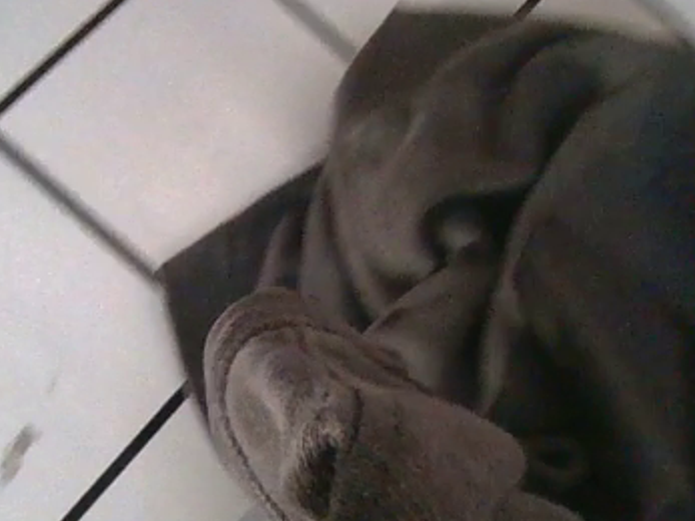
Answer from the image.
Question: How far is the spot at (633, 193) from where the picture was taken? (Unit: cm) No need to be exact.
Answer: 25

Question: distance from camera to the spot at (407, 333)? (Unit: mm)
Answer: 227

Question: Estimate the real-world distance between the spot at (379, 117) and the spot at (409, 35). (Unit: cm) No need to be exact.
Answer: 4

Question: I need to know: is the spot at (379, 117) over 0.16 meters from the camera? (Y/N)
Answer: Y

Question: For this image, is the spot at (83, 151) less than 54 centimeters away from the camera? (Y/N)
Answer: Y

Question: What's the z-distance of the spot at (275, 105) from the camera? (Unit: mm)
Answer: 262

